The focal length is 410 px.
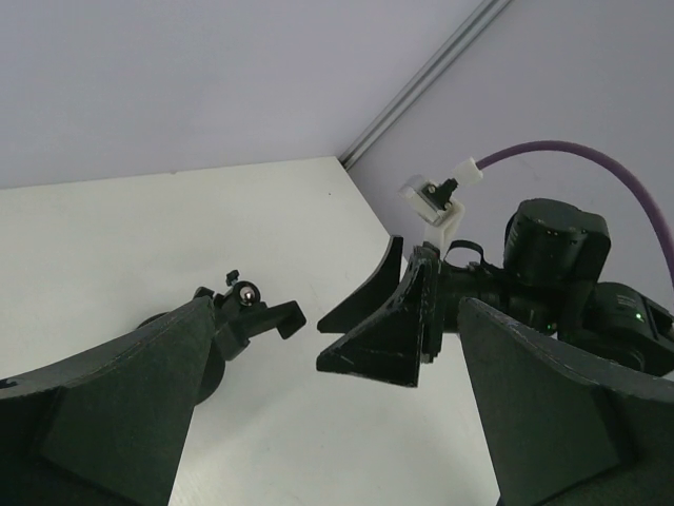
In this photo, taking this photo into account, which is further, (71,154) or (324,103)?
(324,103)

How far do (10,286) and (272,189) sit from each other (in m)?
0.414

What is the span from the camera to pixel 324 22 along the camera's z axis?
1.716 feet

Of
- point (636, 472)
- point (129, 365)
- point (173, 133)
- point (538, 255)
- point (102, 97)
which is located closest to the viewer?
point (636, 472)

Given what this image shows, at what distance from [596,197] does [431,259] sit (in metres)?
0.543

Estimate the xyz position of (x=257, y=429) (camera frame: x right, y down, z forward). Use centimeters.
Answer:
(-9.7, 20.1, 48.6)

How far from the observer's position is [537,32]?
67.6 centimetres

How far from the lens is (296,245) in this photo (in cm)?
69.2

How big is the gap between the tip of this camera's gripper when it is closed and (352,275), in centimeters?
59.1

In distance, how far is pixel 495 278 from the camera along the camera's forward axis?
33.6 cm

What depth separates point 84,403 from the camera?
0.252ft

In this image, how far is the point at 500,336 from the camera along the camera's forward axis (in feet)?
0.367

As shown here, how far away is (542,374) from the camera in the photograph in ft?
0.289

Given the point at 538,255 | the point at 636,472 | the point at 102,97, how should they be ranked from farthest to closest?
the point at 102,97 > the point at 538,255 > the point at 636,472

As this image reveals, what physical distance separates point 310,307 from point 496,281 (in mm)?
353

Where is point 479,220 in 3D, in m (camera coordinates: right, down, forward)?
(0.276, -0.076, 0.813)

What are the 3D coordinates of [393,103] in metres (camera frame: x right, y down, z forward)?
(0.109, -0.317, 0.839)

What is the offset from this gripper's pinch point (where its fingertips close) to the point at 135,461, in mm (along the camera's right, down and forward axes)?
(-46, 30, -54)

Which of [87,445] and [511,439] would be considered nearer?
[87,445]

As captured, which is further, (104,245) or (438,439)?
(438,439)

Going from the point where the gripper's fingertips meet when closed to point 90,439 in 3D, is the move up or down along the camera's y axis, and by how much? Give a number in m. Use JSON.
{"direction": "down", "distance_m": 0.017}

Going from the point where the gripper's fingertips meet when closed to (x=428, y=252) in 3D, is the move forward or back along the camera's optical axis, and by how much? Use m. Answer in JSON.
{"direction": "forward", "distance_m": 0.171}

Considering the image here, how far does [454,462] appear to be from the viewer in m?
0.649

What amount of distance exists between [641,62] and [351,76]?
434mm

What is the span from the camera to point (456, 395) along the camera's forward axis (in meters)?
0.735

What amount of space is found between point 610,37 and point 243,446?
77.2cm

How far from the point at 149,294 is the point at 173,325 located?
1.369ft
